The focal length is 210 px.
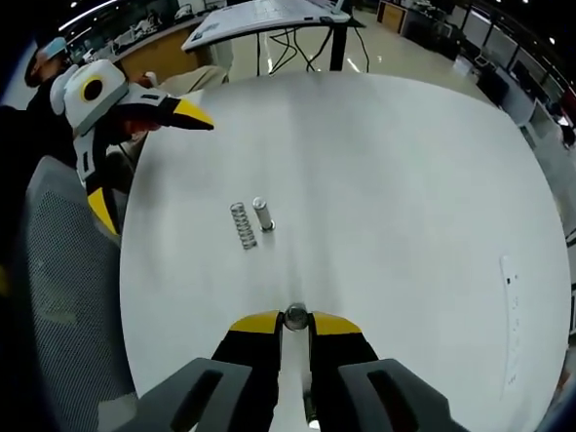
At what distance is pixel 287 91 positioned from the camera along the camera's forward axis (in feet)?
1.098

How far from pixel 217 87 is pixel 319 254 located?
0.387 metres

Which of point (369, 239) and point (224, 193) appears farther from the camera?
point (224, 193)

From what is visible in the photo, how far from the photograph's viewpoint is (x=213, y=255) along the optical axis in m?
0.218

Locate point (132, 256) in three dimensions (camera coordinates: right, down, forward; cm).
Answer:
(-21.4, 5.3, 21.9)

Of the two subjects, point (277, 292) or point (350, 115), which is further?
point (350, 115)

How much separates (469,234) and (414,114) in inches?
9.70

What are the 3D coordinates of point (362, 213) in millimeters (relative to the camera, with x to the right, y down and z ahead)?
(87, -4, 233)

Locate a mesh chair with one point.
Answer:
(70, 307)

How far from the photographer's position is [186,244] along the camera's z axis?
8.84 inches

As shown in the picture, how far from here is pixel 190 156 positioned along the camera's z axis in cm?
27.9

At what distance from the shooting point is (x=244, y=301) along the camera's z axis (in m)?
0.198

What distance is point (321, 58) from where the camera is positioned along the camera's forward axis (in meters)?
1.673

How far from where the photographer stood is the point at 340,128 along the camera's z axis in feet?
0.951

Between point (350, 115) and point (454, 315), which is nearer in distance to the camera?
point (454, 315)

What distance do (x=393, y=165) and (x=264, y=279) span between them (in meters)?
0.229

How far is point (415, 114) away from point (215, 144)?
0.370 metres

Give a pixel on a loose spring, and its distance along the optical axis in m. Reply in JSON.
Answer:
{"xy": [242, 225], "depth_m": 0.229}

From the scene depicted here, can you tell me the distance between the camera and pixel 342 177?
25.3 cm
